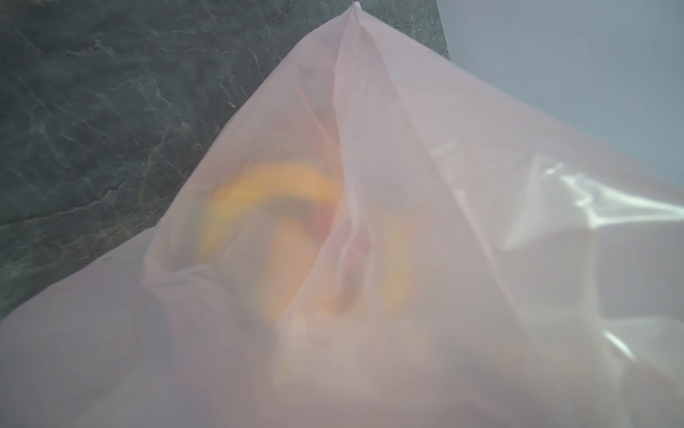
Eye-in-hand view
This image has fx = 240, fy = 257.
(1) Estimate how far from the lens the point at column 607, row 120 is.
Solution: Around 30.8cm
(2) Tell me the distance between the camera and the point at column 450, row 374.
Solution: Around 16.2cm
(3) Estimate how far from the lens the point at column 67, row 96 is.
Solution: Around 14.2cm
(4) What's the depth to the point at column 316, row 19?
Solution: Around 23.7cm
